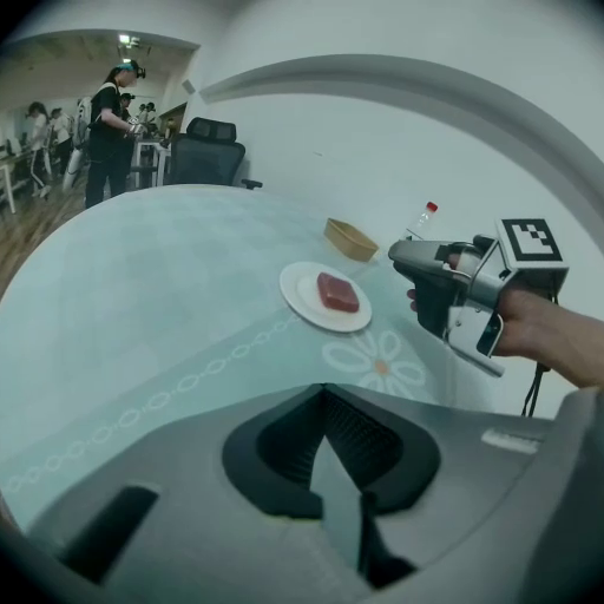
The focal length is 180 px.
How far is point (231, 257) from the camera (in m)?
0.261
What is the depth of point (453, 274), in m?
0.152
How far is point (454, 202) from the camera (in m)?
0.520
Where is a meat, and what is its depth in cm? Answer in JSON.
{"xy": [335, 293], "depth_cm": 25.3}
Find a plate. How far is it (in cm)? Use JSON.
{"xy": [299, 288], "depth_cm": 26.1}
